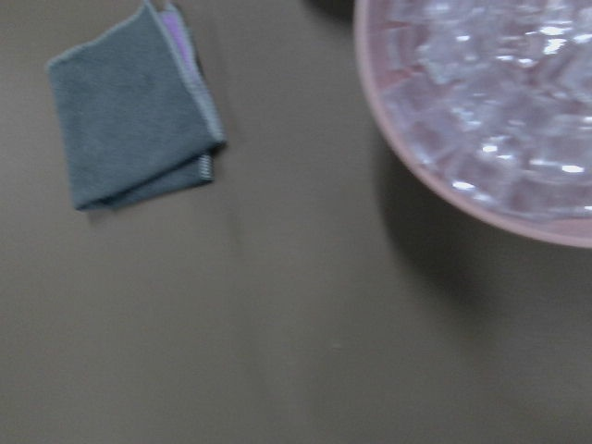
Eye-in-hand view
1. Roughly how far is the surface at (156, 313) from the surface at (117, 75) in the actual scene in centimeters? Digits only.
19.2
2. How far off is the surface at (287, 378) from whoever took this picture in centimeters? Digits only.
30.4
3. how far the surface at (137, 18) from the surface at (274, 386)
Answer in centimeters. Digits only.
30.1
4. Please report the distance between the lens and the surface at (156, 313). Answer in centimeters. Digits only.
33.5
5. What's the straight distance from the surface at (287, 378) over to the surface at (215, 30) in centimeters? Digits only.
26.1
